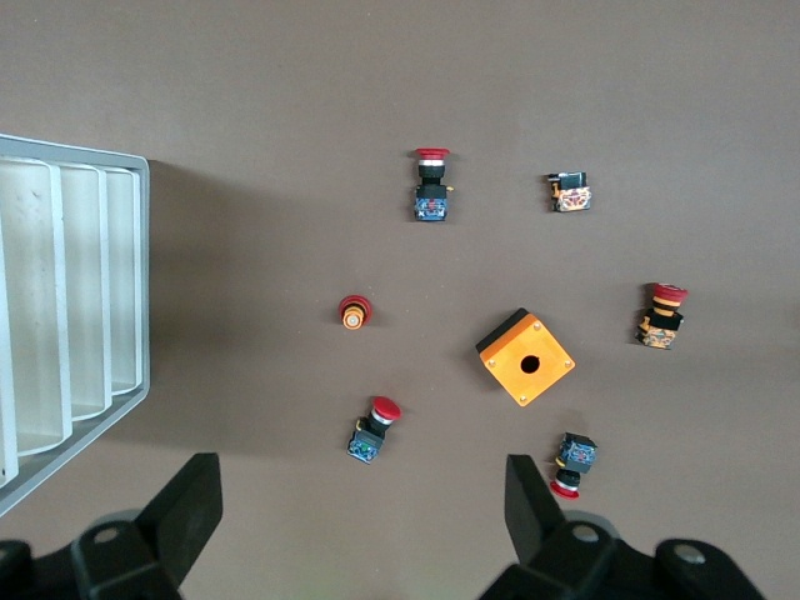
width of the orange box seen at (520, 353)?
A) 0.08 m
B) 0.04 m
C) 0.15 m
A)
